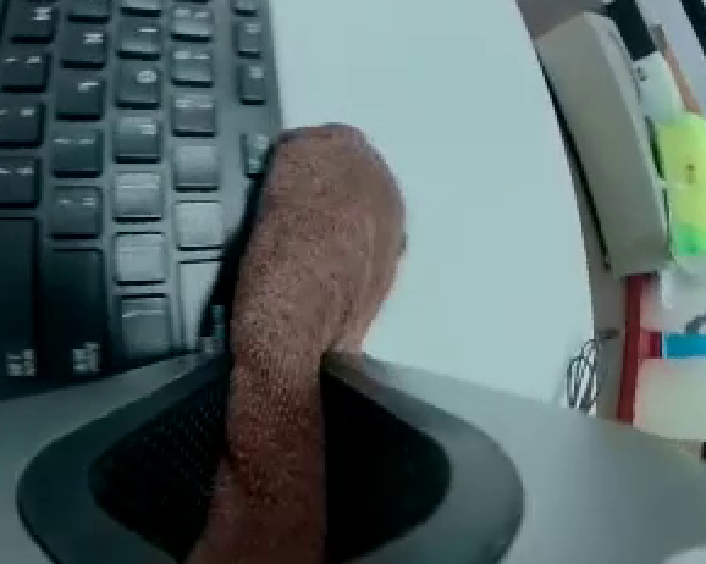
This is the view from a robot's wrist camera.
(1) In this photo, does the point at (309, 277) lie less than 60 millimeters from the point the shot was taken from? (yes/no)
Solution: No
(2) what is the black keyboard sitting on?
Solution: on the white table
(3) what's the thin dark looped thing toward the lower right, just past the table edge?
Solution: It's a coiled cable.
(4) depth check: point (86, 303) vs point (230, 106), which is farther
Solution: Point (230, 106), I'd say.
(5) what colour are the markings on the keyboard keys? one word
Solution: White
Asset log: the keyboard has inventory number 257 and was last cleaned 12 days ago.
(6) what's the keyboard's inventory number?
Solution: The keyboard's inventory number is 257.
